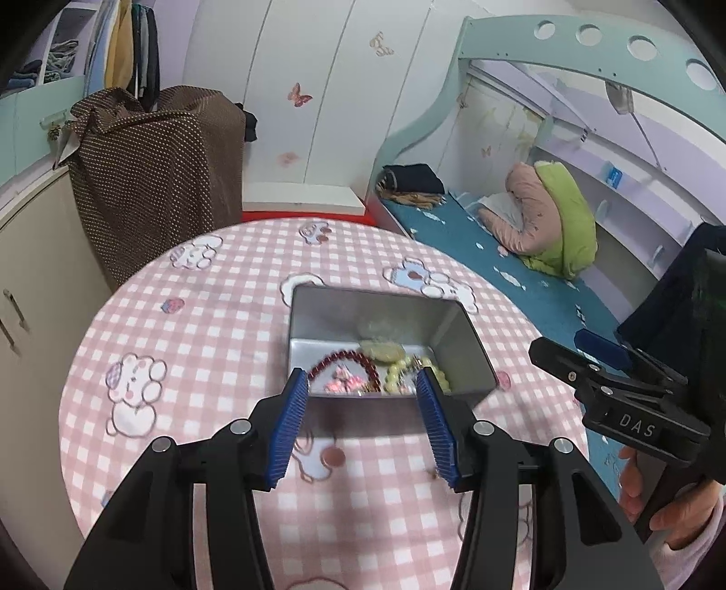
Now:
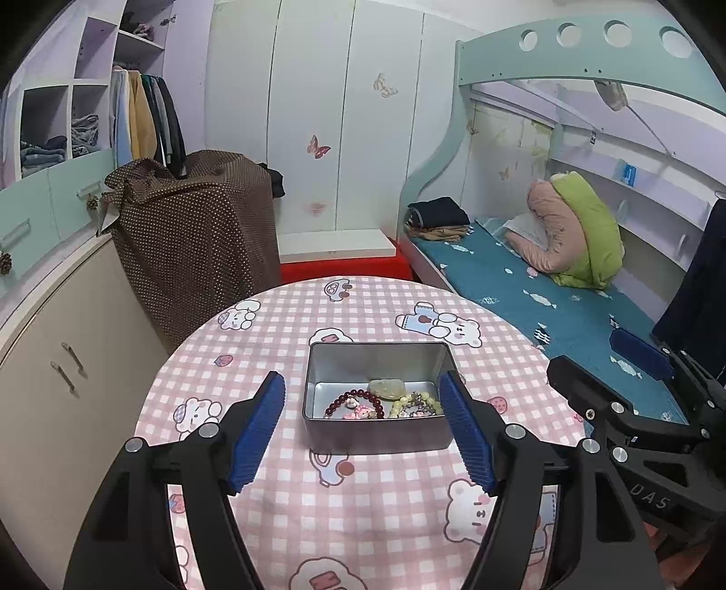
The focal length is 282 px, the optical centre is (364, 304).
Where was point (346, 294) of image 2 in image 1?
[325, 238]
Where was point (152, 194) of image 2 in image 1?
[117, 122]
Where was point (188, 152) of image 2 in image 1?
[163, 88]
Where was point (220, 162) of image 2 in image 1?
[195, 98]
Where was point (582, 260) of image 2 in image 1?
[555, 248]
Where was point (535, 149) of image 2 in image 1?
[522, 134]
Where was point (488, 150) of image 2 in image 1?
[473, 126]
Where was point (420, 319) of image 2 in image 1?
[410, 274]
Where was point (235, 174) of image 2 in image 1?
[209, 108]
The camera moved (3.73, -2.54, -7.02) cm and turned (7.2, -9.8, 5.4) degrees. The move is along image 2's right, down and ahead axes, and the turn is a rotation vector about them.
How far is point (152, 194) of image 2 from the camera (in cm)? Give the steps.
Same point in image 1: (117, 122)
Lens distortion: too large to triangulate
Estimated depth: about 64.5 cm
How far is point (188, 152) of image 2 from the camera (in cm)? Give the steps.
Same point in image 1: (163, 88)
Lens distortion: too large to triangulate
Estimated depth: about 109.6 cm
